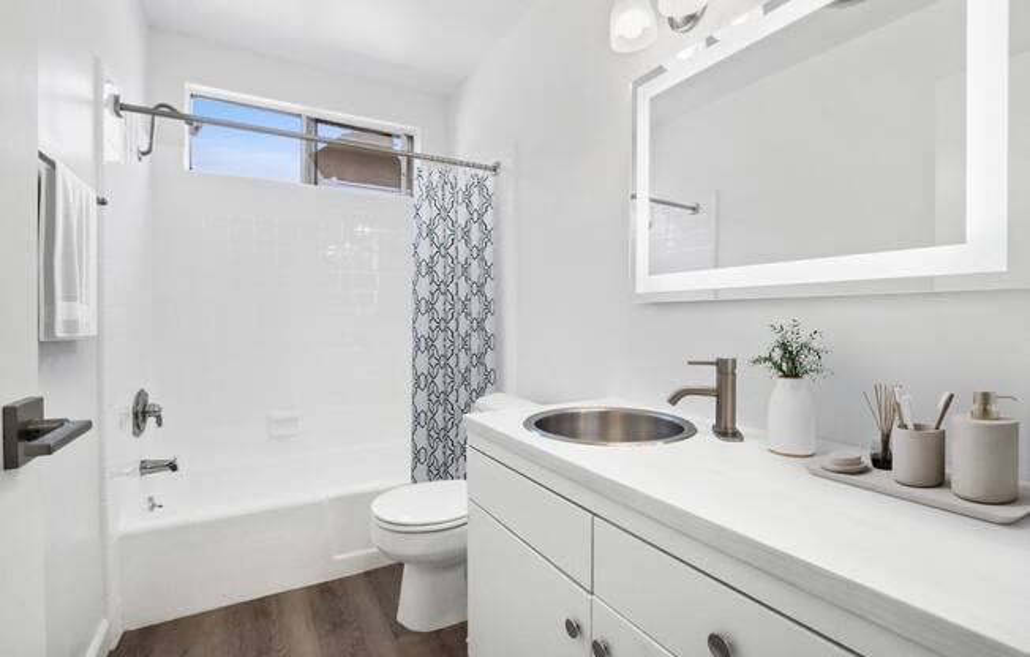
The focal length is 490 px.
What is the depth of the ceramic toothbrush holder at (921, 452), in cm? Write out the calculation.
Edge pixels: (919, 423), (919, 488)
Physical size ~ 10.6 cm
Apparent size = 488 - 423 = 65 px
Distance = focal length * physical size / apparent size = 490 * 10.6 / 65 = 79.9 cm
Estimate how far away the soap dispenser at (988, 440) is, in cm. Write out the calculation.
Edge pixels: (982, 390), (984, 504)
Physical size ~ 16.9 cm
Apparent size = sqrt((984 - 982)**2 + (504 - 390)**2) = 114 px
Distance = focal length * physical size / apparent size = 490 * 16.9 / 114 = 72.6 cm
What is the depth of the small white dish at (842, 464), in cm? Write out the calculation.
Edge pixels: (819, 463), (869, 464)
Physical size ~ 9.1 cm
Apparent size = sqrt((869 - 819)**2 + (464 - 463)**2) = 50 px
Distance = focal length * physical size / apparent size = 490 * 9.1 / 50 = 89.2 cm
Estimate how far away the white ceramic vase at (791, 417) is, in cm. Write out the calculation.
Edge pixels: (790, 377), (792, 456)
Physical size ~ 16.7 cm
Apparent size = sqrt((792 - 790)**2 + (456 - 377)**2) = 79 px
Distance = focal length * physical size / apparent size = 490 * 16.7 / 79 = 103.6 cm
